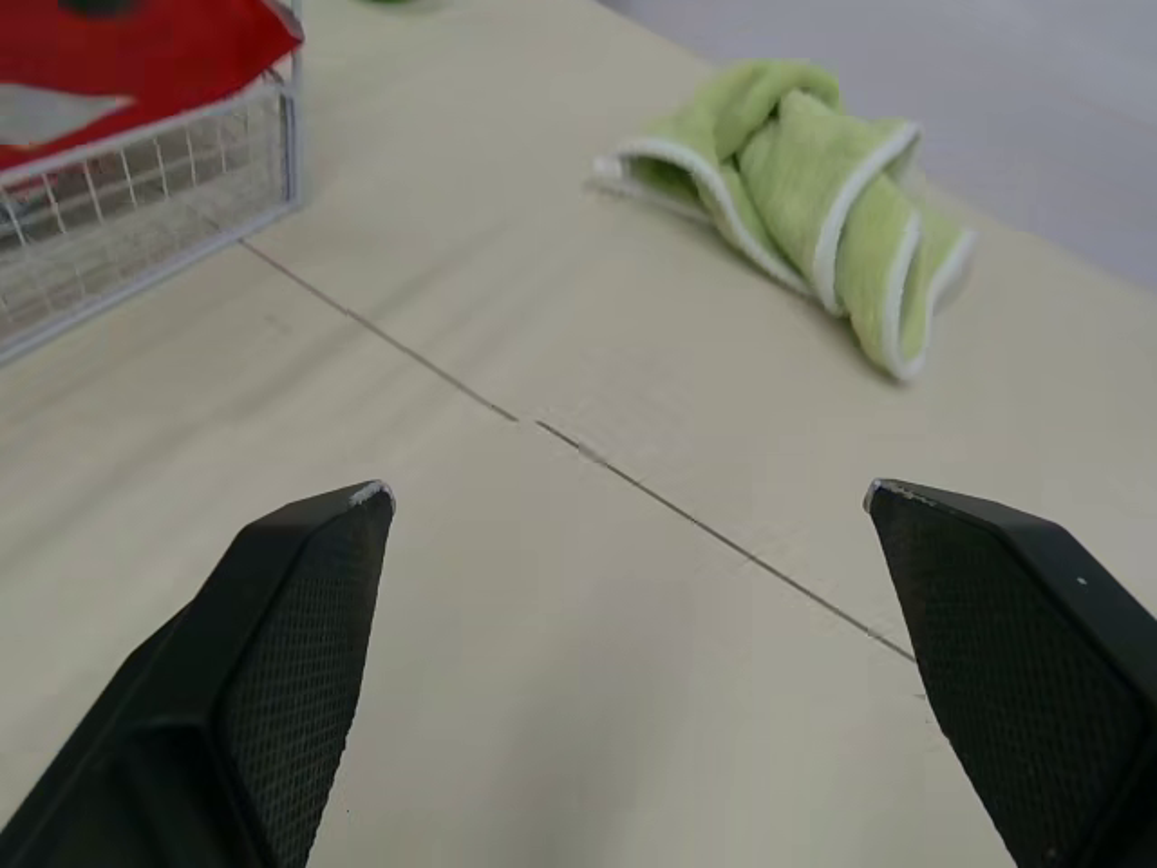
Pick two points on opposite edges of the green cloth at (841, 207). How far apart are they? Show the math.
True size ~ 17.9 cm
Edge pixels: (687, 104), (954, 284)
Size in the image = sqrt((954 - 687)**2 + (284 - 104)**2) = 322 px
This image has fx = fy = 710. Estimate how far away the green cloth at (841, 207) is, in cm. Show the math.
Depth = focal length * true size / size in the image = 710 * 17.9 / 322 = 39.5 cm
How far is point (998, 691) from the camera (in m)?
0.07
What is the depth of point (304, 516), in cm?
7.8
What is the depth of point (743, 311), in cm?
36.4
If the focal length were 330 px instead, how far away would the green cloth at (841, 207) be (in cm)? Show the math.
Depth = focal length * true size / size in the image = 330 * 17.9 / 322 = 18.3 cm
